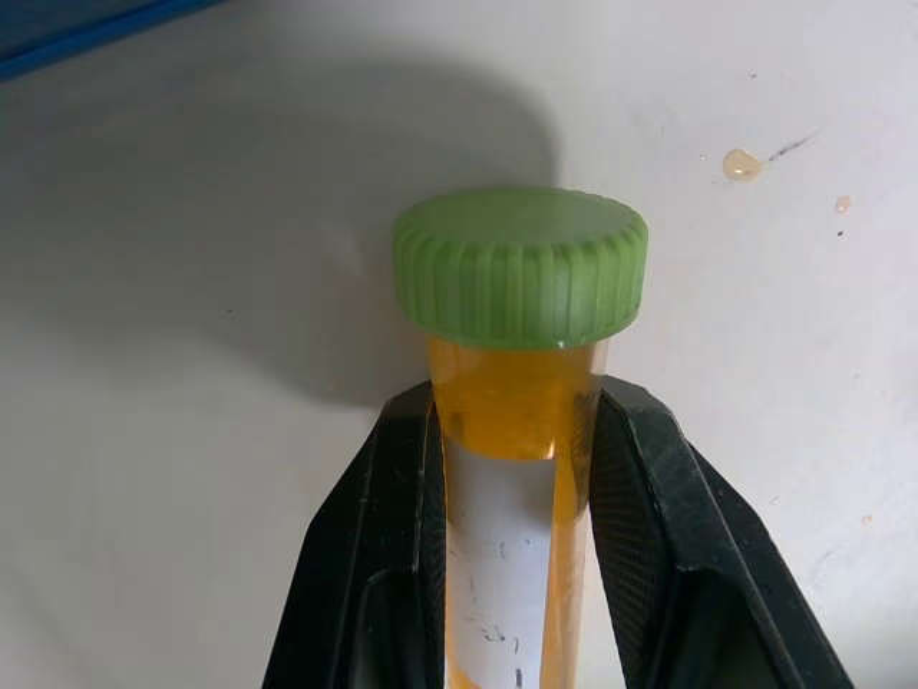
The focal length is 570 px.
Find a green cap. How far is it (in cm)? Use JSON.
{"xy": [502, 269], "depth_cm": 6.6}
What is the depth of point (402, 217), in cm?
7.9
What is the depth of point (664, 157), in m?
0.096
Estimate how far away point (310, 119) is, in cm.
8.5
